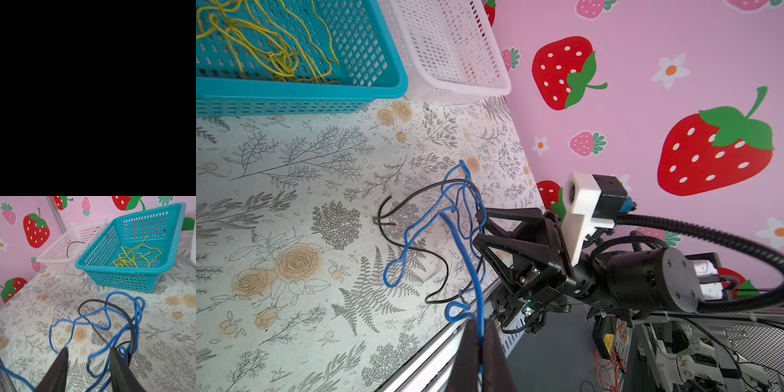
Q1. Who is nearer to the camera, pixel column 83, row 380 or pixel column 179, row 233?
a. pixel column 179, row 233
b. pixel column 83, row 380
A1. b

Q2. What is the depth value of pixel column 170, row 345?
a. 8.4cm
b. 23.1cm
c. 13.9cm
A2. b

Q3. Work out how far pixel column 121, row 293 is from the camera's viewpoint.
a. 34.4cm
b. 66.2cm
A3. a

Q4. If you measured straight from pixel column 110, row 317 to pixel column 107, row 278 with a ruler, what would you get?
a. 4.0cm
b. 10.9cm
c. 18.1cm
d. 6.6cm
A4. b

Q5. Compute the depth of pixel column 195, row 284 in camera coordinates.
a. 58.3cm
b. 113.4cm
c. 30.0cm
d. 15.4cm
A5. c

Q6. Pixel column 83, row 380 is how far from pixel column 170, row 345?
a. 12.9cm
b. 18.8cm
A6. b

Q7. What's the distance to pixel column 110, row 317 from the camera position?
a. 30.9cm
b. 178.3cm
c. 55.4cm
d. 99.4cm
A7. a

Q8. Work out how far pixel column 195, row 284 is from pixel column 121, row 293.
a. 18.2cm
b. 10.6cm
c. 6.2cm
A8. a

